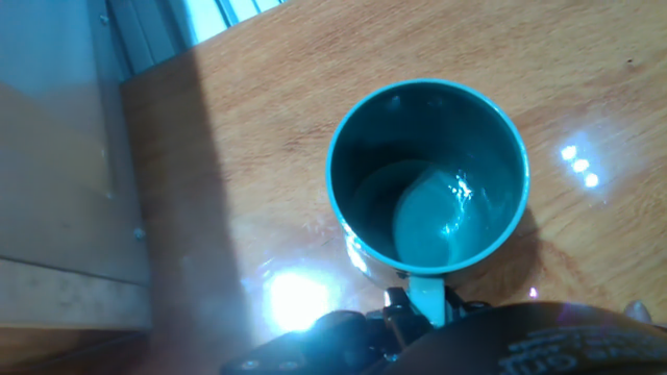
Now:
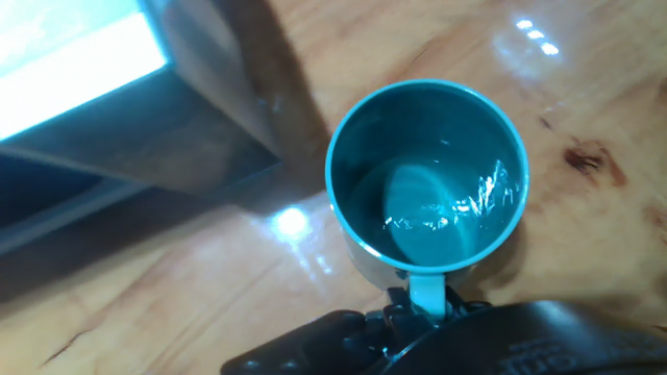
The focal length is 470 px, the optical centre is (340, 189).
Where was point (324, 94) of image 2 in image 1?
[243, 228]
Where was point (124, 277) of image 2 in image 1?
out of view
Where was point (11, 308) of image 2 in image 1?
out of view
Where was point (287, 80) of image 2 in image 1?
[196, 202]
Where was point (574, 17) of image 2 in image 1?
[627, 161]
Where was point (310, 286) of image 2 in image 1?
out of view
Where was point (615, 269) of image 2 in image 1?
out of view
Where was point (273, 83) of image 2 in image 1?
[176, 204]
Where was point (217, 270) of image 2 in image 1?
out of view
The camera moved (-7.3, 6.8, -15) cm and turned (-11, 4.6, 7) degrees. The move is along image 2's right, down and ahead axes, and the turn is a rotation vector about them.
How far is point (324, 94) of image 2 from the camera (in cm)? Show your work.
In image 1: (243, 228)
Lens distortion: small
With the camera's turn undone = (243, 228) rotated by (11, -4.6, -7) degrees = (203, 152)
Parallax in x = 203 - 324 = -121 px
Pixels from centre = 203 - 340 = -137 px
Depth = (focal length × move right - pixels from centre × move ahead) / parallax = (470 × (-7.3) - (-137) × (-15)) / (-121) = (-3431 - 2055) / (-121) = -5486 / (-121) = 45.3 cm
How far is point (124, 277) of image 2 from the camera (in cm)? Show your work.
In image 1: out of view, so can't triangulate
Estimated depth ≈ 45.0 cm
